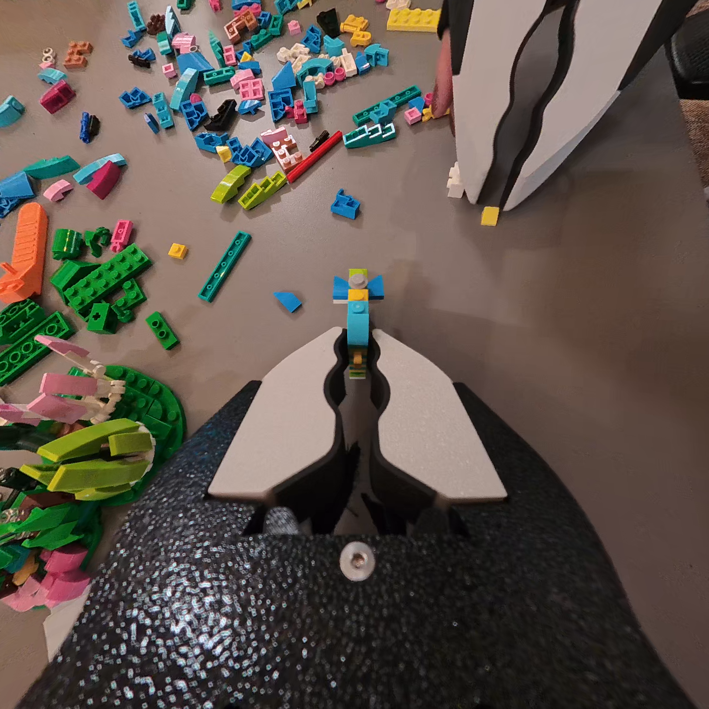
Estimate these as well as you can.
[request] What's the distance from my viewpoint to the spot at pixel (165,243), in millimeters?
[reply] 186 mm
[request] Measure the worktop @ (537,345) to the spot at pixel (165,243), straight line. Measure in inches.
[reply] 8.8 in
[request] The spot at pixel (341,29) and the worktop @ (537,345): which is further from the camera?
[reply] The spot at pixel (341,29)
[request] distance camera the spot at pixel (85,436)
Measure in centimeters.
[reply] 11.3 cm
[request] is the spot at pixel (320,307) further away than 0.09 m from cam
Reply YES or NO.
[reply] YES
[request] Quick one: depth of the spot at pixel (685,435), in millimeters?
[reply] 135 mm
